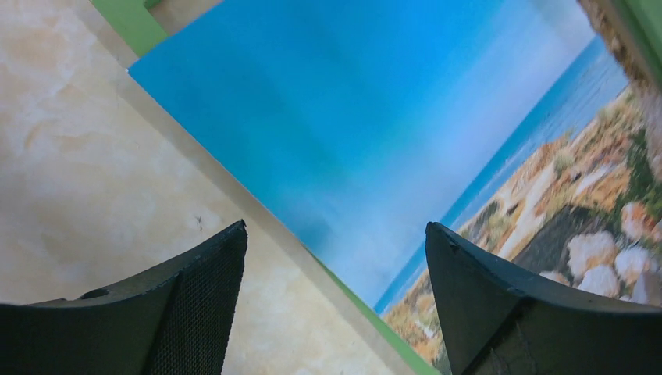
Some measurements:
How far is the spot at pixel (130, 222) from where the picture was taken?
roughly 20.7 cm
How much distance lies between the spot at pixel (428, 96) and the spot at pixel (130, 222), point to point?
roughly 21.5 cm
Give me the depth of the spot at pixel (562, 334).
roughly 5.9 cm
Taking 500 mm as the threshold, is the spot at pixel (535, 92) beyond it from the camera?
no
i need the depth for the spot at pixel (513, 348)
roughly 7.5 cm
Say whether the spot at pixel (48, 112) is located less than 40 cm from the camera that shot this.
yes
